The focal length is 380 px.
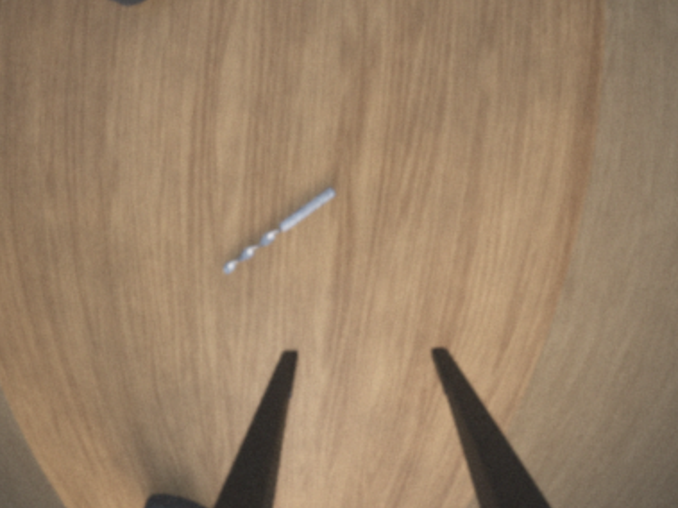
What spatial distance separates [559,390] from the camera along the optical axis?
4.325ft

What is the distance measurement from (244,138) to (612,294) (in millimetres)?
1459

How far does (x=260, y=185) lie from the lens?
210 millimetres

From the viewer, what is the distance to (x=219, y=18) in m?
0.176

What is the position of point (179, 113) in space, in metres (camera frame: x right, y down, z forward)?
(-0.092, -0.078, 0.195)

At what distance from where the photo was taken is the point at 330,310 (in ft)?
0.782

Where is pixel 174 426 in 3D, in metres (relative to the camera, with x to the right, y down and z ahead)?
(-0.136, 0.147, 0.279)

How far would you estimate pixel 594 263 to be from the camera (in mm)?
1121

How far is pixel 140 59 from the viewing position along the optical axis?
18.2 cm

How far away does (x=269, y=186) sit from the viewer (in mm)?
211

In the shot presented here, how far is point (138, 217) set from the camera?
21.6cm

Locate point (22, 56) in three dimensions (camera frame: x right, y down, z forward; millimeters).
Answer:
(-222, -129, 174)

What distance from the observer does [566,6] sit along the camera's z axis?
0.560 ft
